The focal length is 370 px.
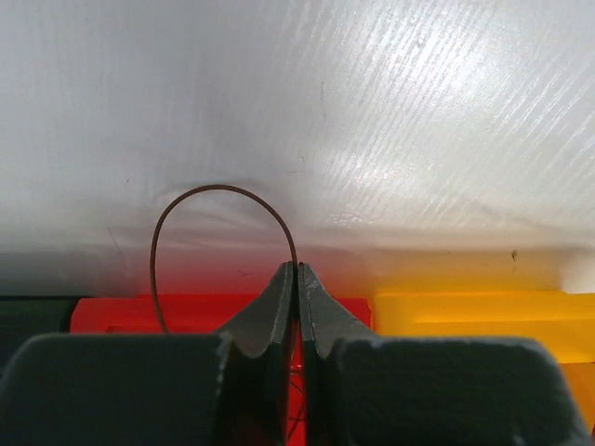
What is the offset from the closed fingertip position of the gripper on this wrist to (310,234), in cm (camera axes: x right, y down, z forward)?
(0.6, -1.5, 0.9)

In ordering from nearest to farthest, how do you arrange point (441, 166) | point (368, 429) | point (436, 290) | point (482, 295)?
point (368, 429) → point (441, 166) → point (482, 295) → point (436, 290)

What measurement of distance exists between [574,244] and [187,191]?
0.570 feet

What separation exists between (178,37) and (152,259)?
0.304ft

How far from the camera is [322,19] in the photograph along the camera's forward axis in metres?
0.10

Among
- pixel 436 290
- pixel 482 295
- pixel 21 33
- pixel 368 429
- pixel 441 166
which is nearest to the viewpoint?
pixel 368 429

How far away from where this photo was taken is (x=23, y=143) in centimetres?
12.8

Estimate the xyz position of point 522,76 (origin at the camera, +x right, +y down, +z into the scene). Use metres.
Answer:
(0.071, -0.049, 0.116)

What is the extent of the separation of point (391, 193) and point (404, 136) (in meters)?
0.03

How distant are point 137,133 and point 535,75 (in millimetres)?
134

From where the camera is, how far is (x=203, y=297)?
0.16 metres

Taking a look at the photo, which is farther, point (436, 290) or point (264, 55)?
point (436, 290)

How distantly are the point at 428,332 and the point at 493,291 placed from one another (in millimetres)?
65

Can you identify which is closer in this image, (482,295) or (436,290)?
(482,295)

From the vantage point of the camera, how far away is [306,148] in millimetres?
132

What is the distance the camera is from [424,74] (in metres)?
0.12

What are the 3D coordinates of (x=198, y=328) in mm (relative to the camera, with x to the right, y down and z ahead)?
(-41, 41, 148)

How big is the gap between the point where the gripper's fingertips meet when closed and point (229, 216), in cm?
3.6

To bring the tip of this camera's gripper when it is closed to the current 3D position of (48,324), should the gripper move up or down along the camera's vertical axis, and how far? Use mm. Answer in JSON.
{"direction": "down", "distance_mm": 21}

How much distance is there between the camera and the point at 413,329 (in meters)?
0.14

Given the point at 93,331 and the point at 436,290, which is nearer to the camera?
the point at 93,331

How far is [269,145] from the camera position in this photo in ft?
0.43

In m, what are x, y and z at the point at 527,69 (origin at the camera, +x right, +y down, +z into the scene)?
(0.072, -0.051, 0.115)

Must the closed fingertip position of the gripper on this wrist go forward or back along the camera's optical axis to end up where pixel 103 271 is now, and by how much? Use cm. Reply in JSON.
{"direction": "forward", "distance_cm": 2.2}

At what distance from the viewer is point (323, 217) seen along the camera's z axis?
15.3 centimetres

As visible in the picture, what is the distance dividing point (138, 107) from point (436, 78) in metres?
0.10

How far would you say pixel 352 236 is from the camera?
16.0 cm
